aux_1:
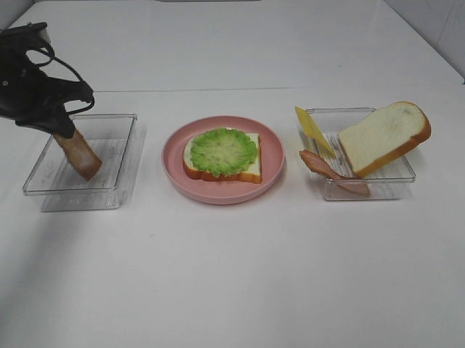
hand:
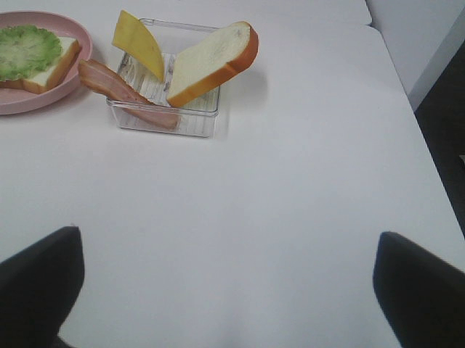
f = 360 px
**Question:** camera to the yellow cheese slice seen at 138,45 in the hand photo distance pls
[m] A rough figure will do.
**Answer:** Its depth is about 0.49 m.

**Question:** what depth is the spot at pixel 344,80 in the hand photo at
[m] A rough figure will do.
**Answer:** About 0.55 m.

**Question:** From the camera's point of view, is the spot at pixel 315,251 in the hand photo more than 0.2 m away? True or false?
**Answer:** true

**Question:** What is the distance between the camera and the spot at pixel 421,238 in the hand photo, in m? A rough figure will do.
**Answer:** It's about 0.39 m away.

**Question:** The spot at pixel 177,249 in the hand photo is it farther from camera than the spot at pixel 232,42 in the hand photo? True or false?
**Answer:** false

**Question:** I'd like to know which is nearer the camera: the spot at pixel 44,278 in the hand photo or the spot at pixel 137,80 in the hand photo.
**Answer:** The nearer one is the spot at pixel 44,278 in the hand photo.

